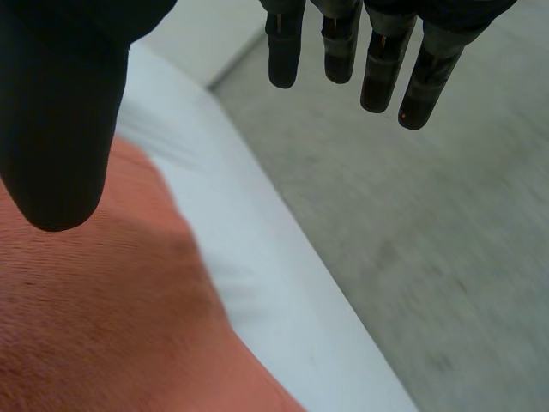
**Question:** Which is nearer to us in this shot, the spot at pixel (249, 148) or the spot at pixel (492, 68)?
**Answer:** spot at pixel (492, 68)

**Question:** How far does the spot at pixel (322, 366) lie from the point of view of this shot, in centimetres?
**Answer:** 36.0

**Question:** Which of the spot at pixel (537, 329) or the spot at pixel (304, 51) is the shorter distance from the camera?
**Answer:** spot at pixel (537, 329)

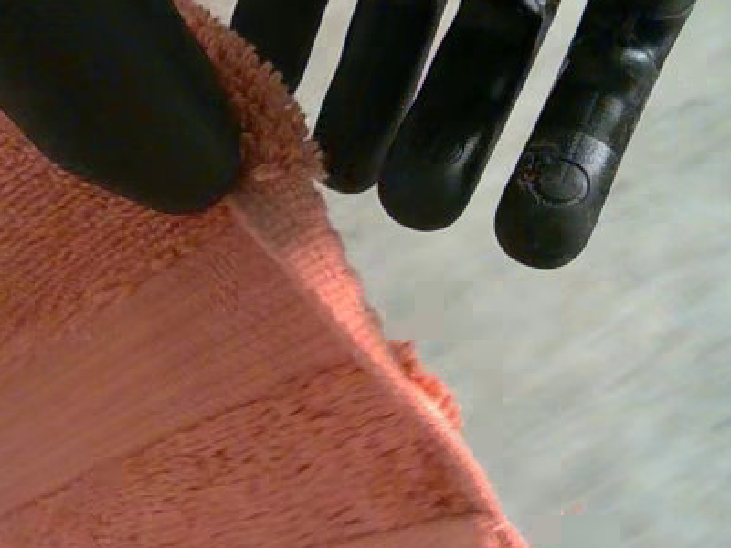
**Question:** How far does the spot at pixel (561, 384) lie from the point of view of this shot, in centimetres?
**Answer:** 52.8

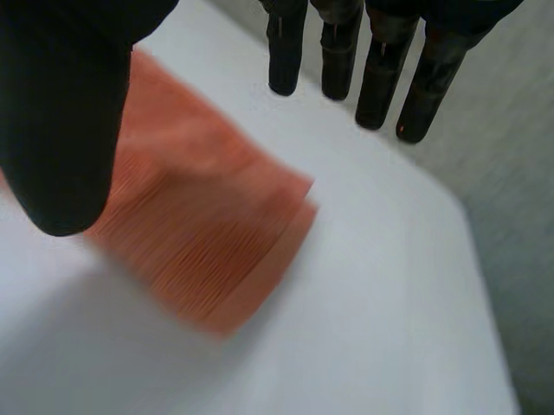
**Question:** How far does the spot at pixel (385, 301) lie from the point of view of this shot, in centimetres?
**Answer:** 28.6

